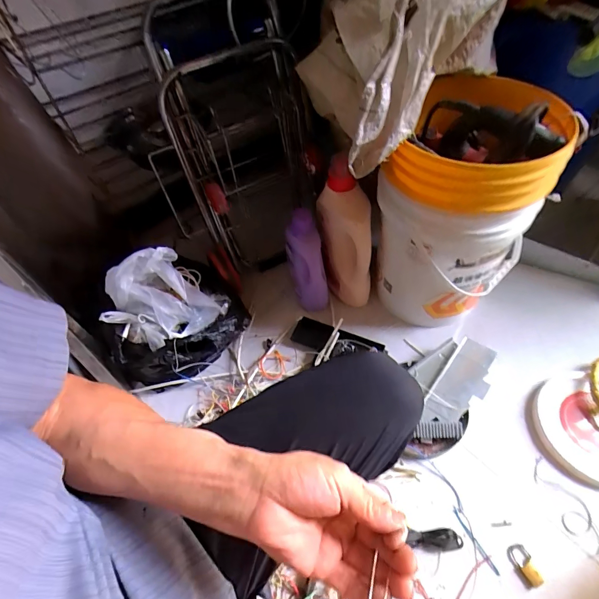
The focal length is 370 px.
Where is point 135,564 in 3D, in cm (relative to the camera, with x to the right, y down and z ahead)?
(-14.0, 22.6, 31.7)

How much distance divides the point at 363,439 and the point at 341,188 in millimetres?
549

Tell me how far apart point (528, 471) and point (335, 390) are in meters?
0.535

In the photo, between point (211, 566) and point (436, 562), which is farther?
point (436, 562)

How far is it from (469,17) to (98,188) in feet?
2.604

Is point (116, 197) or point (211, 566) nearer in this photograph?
point (211, 566)

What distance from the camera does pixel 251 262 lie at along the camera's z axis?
1084 mm

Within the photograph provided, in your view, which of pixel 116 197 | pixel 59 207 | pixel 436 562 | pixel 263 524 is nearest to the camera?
pixel 263 524

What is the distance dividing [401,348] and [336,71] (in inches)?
23.90

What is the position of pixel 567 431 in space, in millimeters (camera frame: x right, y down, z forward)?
(532, 263, 737)

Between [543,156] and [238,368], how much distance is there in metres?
0.716

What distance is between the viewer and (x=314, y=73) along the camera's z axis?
0.615m

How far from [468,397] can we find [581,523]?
267 mm

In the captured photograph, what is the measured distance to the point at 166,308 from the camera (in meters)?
0.785

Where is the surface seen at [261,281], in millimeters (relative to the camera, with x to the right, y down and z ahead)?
(-105, -49, 1036)

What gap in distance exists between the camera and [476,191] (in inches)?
23.18

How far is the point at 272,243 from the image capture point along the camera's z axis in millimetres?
1042

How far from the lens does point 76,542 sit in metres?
0.262

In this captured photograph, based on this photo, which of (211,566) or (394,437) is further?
(394,437)

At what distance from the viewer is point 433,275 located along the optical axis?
769 millimetres

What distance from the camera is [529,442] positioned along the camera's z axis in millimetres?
730

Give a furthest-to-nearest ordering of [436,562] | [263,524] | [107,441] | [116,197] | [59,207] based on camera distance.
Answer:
[116,197], [59,207], [436,562], [107,441], [263,524]

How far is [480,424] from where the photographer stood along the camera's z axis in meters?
0.744
